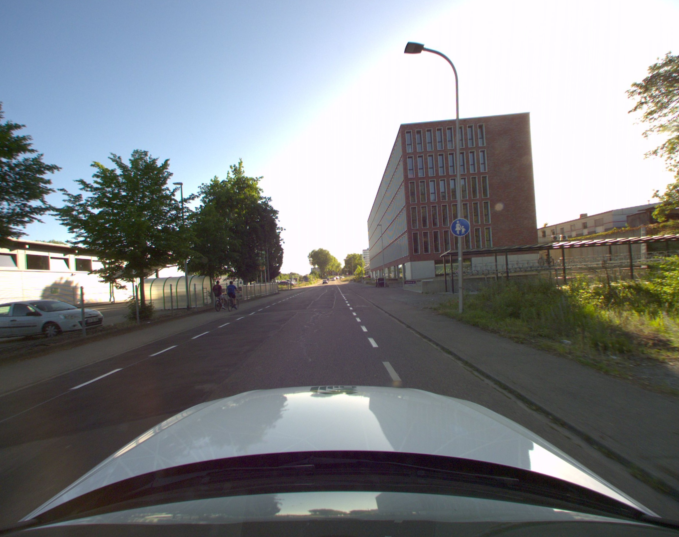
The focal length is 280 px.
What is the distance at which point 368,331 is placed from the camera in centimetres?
812

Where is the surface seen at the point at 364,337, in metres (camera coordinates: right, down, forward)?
(0.63, 1.75, 7.33)

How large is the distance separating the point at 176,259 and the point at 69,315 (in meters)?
4.23

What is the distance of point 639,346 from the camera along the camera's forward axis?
18.7 feet

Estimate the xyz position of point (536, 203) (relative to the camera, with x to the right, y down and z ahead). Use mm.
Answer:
(25471, -8232, 38181)

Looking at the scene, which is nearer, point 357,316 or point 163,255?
point 357,316

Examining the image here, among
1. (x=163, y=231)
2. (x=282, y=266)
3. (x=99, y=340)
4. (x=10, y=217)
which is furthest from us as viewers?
(x=282, y=266)

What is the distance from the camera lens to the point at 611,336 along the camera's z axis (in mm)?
5931

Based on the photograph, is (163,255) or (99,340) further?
(163,255)

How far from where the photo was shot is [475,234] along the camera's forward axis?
3815cm

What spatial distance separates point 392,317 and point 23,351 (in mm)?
11022

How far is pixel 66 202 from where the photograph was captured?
1030 centimetres

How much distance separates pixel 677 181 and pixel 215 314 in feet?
106

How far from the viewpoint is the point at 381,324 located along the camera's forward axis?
927 centimetres

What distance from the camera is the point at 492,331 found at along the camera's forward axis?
7470 mm

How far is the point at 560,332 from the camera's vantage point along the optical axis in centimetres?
733

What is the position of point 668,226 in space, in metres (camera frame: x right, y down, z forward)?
(35.15, -4.36, 31.89)

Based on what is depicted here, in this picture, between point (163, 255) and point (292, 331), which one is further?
point (163, 255)

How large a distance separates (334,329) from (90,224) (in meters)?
10.5

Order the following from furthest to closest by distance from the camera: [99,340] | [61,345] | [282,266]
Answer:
[282,266]
[99,340]
[61,345]

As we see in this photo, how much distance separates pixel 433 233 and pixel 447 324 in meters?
31.6

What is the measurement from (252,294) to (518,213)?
115 feet

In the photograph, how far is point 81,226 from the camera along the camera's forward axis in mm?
10792
